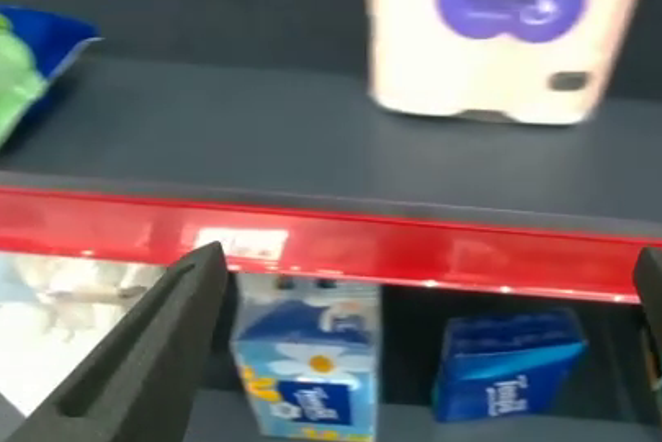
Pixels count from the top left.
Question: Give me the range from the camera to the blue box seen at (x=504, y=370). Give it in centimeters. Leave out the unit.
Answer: 58.6

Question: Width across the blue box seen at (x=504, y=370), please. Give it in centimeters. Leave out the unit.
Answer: 15.6

